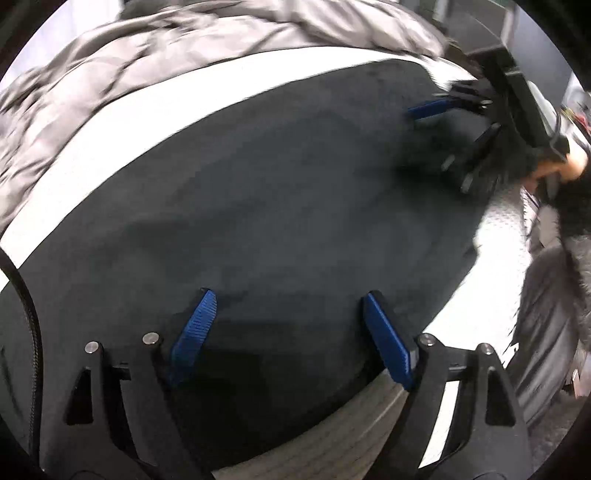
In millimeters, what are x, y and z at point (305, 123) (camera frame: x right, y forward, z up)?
(18, 219, 112)

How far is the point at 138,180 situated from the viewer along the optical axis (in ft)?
0.587

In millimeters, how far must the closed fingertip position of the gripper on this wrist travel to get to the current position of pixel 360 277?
47

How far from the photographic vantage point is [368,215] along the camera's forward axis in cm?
16.1

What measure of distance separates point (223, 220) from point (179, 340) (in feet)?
0.324

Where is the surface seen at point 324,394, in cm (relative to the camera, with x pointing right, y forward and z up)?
(2.1, 10.4, -9.3)

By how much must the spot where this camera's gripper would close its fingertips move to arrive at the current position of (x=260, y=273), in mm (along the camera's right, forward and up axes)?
(-17, 9, 8)

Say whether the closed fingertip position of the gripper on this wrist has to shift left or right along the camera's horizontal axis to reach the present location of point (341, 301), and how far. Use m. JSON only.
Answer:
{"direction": "right", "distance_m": 0.033}

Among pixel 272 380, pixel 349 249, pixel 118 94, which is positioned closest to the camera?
pixel 272 380

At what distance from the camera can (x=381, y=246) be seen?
0.147 metres

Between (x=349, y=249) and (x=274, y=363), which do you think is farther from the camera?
(x=349, y=249)

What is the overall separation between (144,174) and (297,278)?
171 millimetres

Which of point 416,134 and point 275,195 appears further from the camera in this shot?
point 416,134

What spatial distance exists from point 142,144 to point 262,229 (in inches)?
8.55

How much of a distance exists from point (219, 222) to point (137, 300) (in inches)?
3.25

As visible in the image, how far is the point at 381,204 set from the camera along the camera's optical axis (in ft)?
0.546

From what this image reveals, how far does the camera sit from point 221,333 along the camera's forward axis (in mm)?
121

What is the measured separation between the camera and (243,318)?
0.126 metres

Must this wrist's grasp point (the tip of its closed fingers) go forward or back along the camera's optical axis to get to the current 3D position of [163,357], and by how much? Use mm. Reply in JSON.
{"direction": "back", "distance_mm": 67}

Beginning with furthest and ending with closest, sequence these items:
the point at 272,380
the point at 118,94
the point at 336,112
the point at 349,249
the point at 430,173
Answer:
1. the point at 118,94
2. the point at 336,112
3. the point at 430,173
4. the point at 349,249
5. the point at 272,380

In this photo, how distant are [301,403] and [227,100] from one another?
0.349 m

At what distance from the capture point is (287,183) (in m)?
0.176

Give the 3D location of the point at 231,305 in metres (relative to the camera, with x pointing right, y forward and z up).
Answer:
(-0.034, 0.130, -0.046)

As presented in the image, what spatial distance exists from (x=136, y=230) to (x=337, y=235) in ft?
0.507

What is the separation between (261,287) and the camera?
135 millimetres

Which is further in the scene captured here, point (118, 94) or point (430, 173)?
point (118, 94)

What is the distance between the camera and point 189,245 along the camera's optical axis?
14.9 centimetres
